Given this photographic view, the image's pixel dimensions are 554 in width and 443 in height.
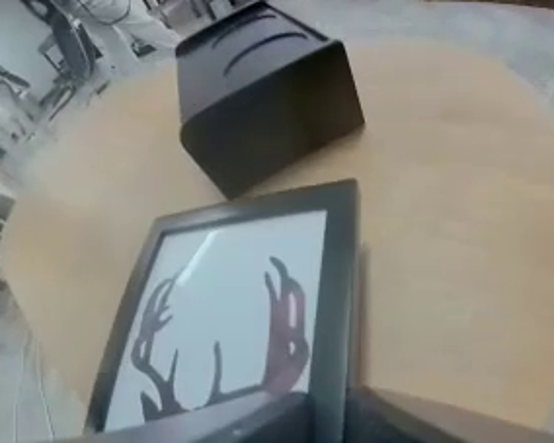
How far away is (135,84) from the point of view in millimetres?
631

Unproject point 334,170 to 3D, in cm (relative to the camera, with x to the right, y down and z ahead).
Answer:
(4.6, -4.2, 23.3)

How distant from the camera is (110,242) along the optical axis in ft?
1.028

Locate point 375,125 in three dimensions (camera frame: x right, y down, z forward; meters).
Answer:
(0.085, -0.085, 0.242)

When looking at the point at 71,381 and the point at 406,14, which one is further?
the point at 406,14

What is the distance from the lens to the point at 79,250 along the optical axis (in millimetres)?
337

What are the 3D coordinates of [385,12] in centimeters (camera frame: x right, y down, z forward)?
(56.7, -119.7, 139.8)

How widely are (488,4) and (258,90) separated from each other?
1.804 meters

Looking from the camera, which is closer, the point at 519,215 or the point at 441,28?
the point at 519,215

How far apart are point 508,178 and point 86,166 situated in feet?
1.922

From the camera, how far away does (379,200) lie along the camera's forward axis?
200 millimetres

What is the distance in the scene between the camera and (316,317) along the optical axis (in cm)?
11.3

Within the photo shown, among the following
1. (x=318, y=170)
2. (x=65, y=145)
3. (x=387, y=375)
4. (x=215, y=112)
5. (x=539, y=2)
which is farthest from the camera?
(x=539, y=2)

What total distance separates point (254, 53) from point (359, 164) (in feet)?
0.497

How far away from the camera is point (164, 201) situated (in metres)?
0.307

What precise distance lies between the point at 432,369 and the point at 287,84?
0.208m

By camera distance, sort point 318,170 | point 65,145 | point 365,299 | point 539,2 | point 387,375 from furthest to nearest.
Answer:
point 539,2 > point 65,145 > point 318,170 > point 365,299 > point 387,375

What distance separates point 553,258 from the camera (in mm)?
126

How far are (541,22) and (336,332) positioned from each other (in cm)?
177.1

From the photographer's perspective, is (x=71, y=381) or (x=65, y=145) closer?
(x=71, y=381)

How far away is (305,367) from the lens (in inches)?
4.16

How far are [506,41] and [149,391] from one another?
5.093ft

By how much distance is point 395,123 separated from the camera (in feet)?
0.768
